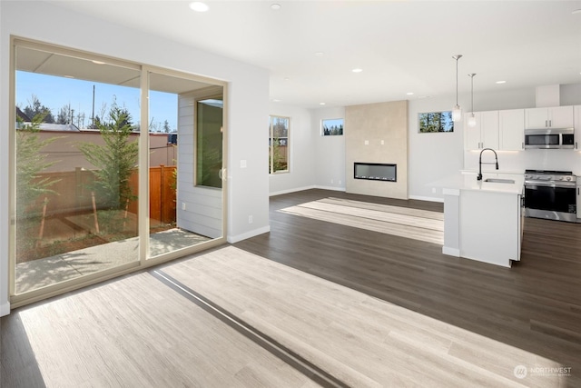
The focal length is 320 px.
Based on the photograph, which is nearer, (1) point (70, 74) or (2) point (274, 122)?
(1) point (70, 74)

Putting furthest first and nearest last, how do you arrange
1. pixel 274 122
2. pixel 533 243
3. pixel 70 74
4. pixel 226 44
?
pixel 274 122, pixel 533 243, pixel 226 44, pixel 70 74

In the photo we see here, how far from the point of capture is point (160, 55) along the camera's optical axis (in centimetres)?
366

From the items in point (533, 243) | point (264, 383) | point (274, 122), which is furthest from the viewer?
point (274, 122)

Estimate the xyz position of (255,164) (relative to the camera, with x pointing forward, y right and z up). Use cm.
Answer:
(500, -55, 47)

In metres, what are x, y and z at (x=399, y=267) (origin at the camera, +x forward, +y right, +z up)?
(3.74, 1.28, -0.86)

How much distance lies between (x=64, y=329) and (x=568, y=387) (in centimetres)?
342

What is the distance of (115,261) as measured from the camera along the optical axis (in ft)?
11.7

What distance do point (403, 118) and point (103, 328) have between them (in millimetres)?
8067

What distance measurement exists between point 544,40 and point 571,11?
0.84 m

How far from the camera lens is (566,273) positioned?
353cm

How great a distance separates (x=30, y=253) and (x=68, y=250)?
1.09 feet

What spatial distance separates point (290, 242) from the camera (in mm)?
4766

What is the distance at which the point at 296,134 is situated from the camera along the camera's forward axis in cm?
1001

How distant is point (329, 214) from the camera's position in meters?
6.70

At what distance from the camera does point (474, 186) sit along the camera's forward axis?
13.3 ft

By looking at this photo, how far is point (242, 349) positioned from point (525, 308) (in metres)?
2.43

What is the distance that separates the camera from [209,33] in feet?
11.5

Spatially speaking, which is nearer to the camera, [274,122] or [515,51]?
[515,51]

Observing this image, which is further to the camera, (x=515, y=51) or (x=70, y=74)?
(x=515, y=51)

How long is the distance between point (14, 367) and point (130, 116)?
2502 millimetres

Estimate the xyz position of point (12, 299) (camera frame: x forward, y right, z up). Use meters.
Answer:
(2.78, -2.43, -0.92)

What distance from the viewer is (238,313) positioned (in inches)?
106
